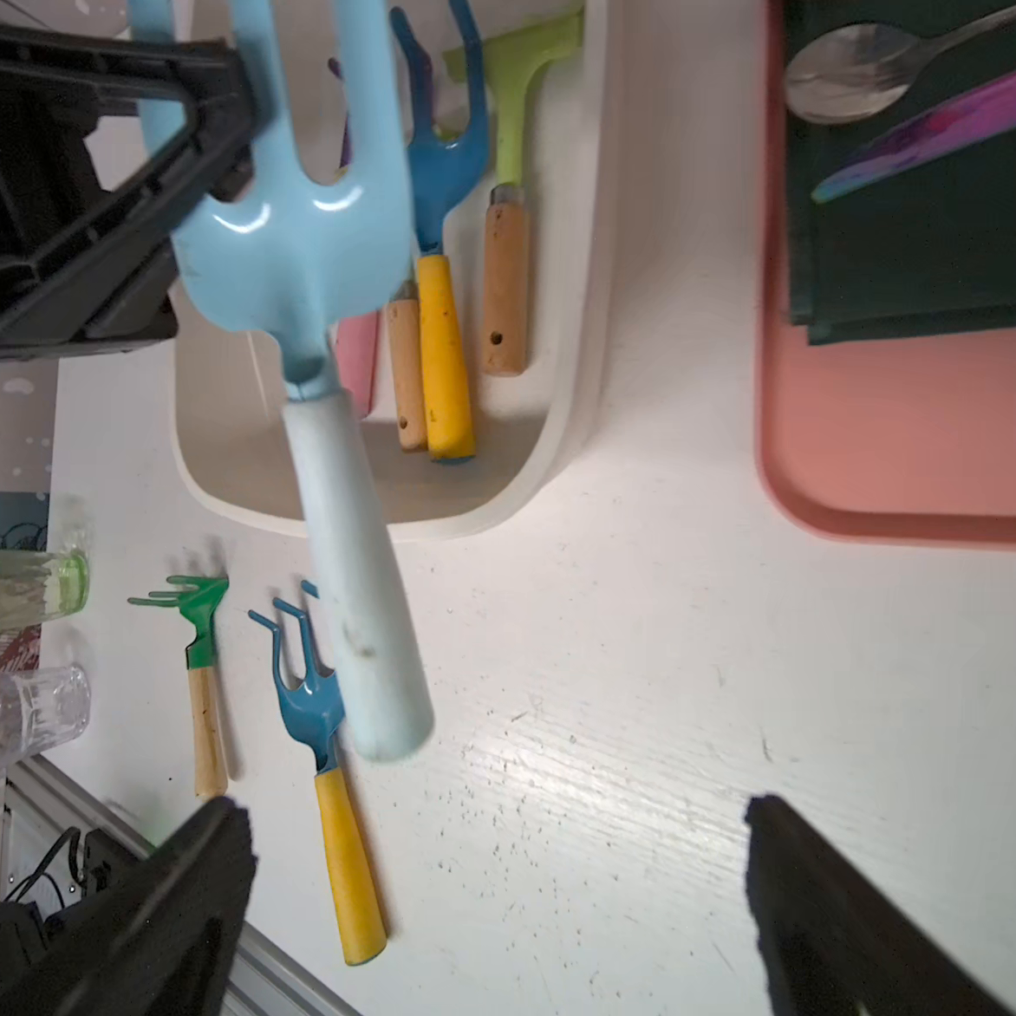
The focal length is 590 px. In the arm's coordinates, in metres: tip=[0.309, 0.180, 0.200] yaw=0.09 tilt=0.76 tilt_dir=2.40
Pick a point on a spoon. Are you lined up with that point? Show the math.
Spoon: at (853, 73)
Where the gripper would land if it went straight down: (727, 647)
Offset right in the image ≈ 0.054 m
Offset up in the image ≈ 0.207 m
Image right, in the arm's axes = (cos(yaw), sin(yaw)) = (cos(0.09), sin(0.09)) = (0.996, 0.090)
Image up, in the arm's axes = (-sin(yaw), cos(yaw)) = (-0.090, 0.996)
Move = offset right * image right + offset up * image up = 0.054 * (0.996, 0.090) + 0.207 * (-0.090, 0.996) = (0.035, 0.211) m
New position = tip + move = (0.309, 0.180) + (0.035, 0.211) = (0.344, 0.391) m
Distance to move = sqrt(0.035^2 + 0.211^2) = 0.214 m
Lined up (within 0.02 m)? 0.214 >= 0.02, so no
